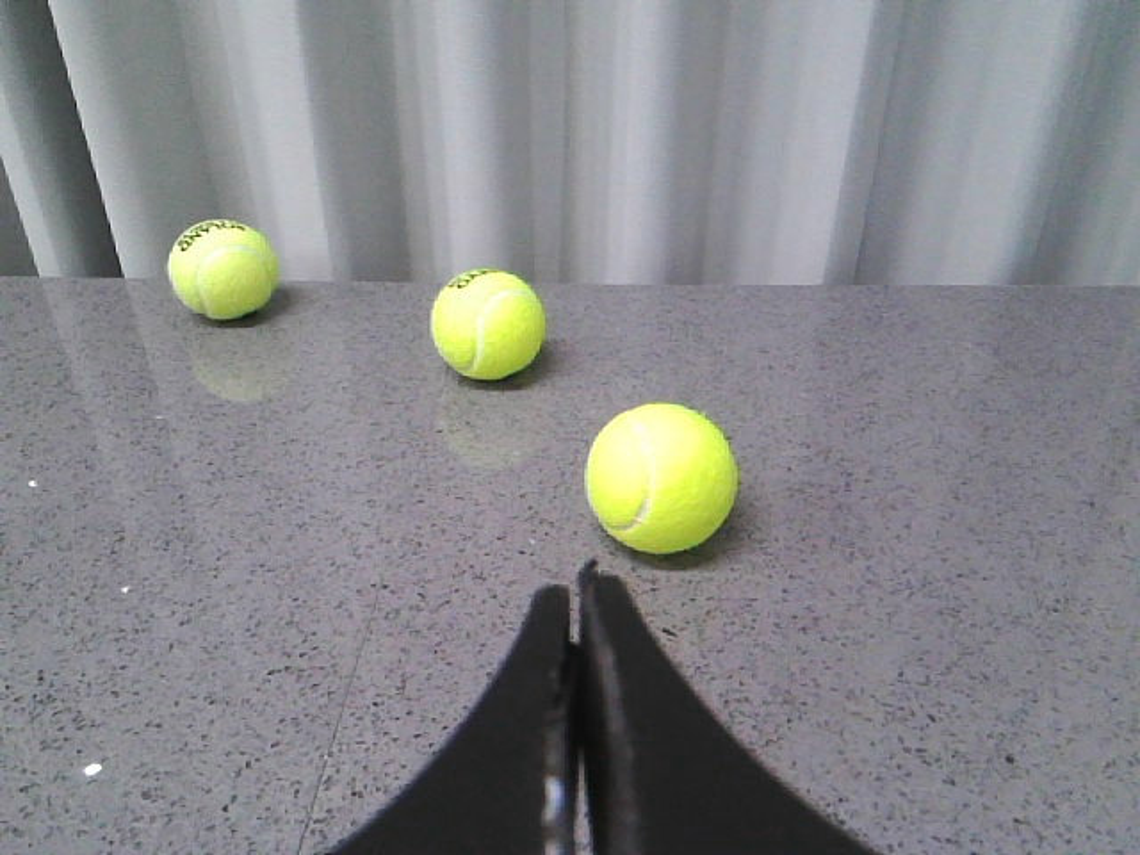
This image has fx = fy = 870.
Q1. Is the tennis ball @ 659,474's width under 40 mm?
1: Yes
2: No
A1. 2

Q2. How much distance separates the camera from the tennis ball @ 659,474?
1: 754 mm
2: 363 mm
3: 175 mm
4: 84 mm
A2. 2

